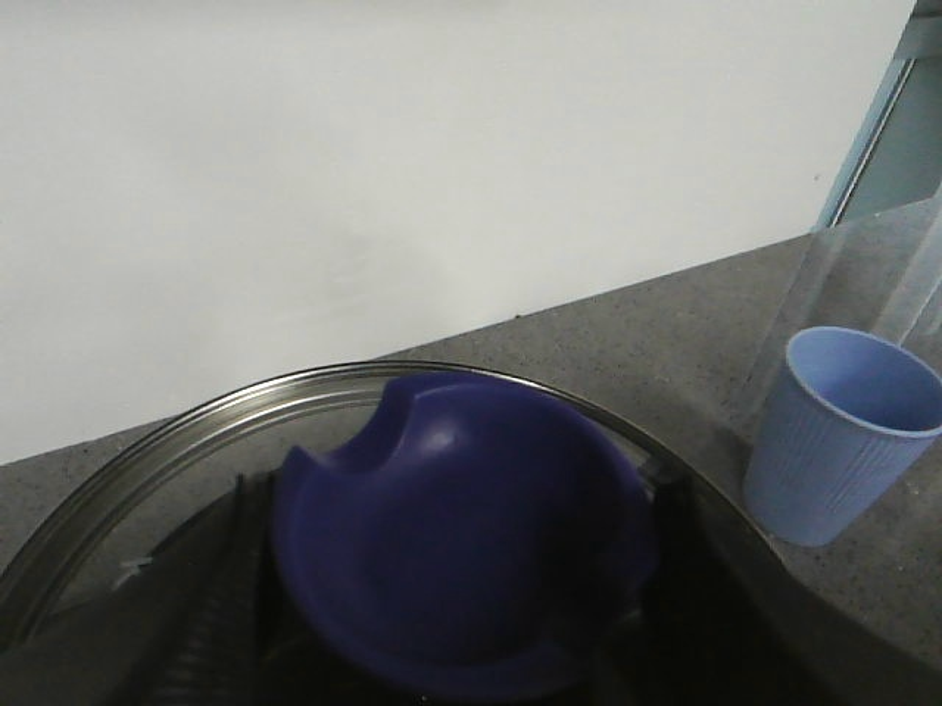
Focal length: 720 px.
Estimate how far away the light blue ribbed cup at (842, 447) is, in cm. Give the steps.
Physical span ~ 12.1 cm
Endpoints: (807, 544), (882, 340)
Span in the image = sqrt((882 - 807)**2 + (544 - 340)**2) = 217 px
Depth = focal length * physical span / span in the image = 720 * 12.1 / 217 = 40.1 cm
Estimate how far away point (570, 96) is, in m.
0.447
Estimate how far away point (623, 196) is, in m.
0.533
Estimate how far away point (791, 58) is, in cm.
54.4
